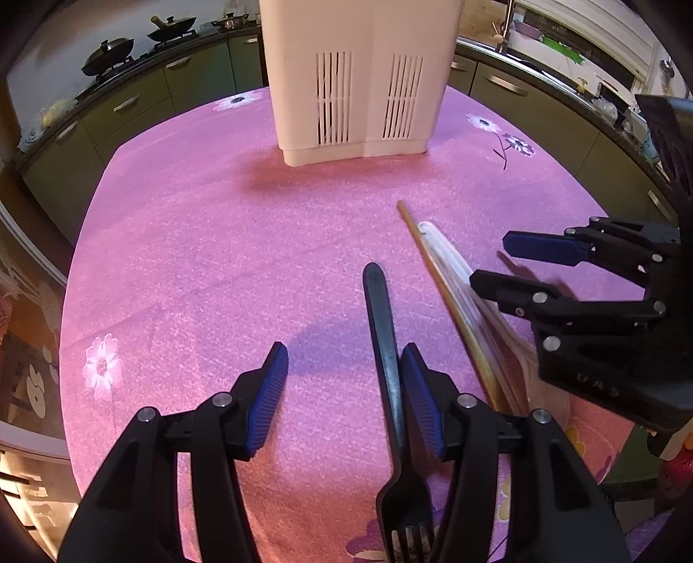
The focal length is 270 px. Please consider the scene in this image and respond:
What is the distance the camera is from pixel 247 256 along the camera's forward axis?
0.156 metres

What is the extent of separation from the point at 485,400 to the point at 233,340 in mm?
135

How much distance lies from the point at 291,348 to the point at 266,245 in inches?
2.70

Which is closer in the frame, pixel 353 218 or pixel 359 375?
pixel 359 375

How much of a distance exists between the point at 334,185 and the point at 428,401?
6.43 inches

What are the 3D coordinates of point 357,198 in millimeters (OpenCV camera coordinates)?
(9, -61, 183)

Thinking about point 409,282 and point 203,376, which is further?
point 409,282

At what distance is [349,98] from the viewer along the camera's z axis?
15.8cm

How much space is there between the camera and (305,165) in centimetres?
20.4

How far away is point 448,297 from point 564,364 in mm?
81

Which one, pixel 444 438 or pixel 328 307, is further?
pixel 328 307

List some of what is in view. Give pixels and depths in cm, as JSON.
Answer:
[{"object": "white slotted utensil holder", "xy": [359, 78], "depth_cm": 14.4}, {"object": "wooden-handled utensil", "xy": [438, 277], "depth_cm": 15.1}, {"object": "black fork", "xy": [385, 346], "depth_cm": 12.7}, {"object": "pink flowered tablecloth", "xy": [195, 259], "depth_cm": 15.5}, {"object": "translucent white spoon", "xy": [450, 256], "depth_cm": 15.8}]

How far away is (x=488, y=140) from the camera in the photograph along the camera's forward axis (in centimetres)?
25.5

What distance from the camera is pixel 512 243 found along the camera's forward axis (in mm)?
150

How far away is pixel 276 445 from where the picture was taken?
0.104m

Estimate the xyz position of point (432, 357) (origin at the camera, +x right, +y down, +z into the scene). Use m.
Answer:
(0.045, 0.037, 0.128)

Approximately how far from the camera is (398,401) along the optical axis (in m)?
0.113

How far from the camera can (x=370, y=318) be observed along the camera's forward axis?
13.8 centimetres
